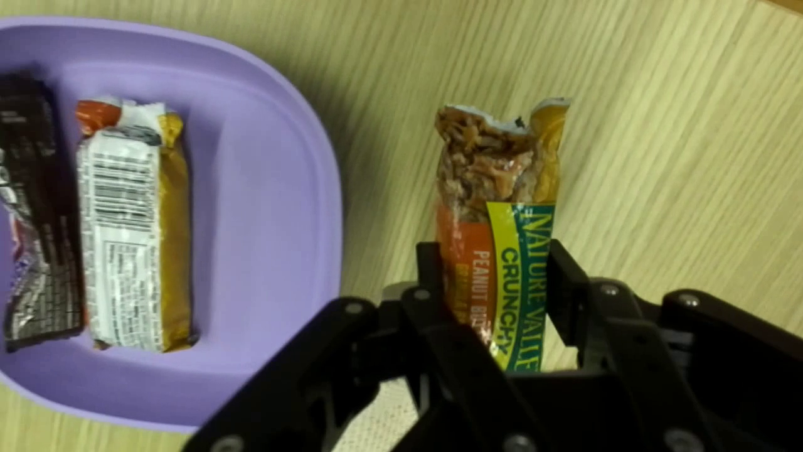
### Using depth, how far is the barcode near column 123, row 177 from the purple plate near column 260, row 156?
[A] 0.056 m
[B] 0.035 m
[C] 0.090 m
[A]

